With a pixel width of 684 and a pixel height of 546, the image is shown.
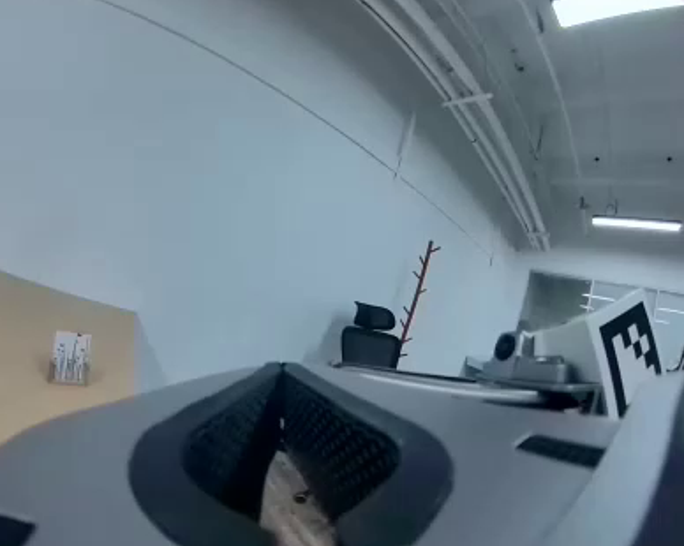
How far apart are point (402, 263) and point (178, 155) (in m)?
1.723

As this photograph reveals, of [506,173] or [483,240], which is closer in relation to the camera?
[506,173]

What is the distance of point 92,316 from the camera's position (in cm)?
73.5

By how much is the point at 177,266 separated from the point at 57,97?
36.77 inches

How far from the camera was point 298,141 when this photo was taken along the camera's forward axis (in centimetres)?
132.7

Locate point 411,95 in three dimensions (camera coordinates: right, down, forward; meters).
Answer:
(0.628, -1.393, 1.898)

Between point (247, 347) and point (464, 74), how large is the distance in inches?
83.37

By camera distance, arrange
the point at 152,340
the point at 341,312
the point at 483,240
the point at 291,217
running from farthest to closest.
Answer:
the point at 483,240
the point at 341,312
the point at 291,217
the point at 152,340

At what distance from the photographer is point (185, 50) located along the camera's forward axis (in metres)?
0.823

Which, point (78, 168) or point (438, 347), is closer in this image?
point (78, 168)

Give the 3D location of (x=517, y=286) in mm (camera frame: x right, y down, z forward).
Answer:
(3126, 304, 4603)

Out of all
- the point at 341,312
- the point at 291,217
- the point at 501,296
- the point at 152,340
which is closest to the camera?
the point at 152,340

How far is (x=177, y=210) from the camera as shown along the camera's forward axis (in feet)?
3.277

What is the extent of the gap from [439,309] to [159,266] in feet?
8.042

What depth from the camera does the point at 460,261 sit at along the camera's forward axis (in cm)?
281.0

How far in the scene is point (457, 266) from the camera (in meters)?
2.764

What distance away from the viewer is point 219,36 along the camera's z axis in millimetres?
900

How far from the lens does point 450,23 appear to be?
131.2cm

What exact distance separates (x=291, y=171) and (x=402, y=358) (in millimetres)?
1858

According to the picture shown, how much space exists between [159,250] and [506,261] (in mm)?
4411

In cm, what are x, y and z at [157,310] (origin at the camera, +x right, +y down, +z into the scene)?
(-82.5, 20.2, 103.5)

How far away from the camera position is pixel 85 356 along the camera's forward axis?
0.464 m

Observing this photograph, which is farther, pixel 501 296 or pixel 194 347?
pixel 501 296
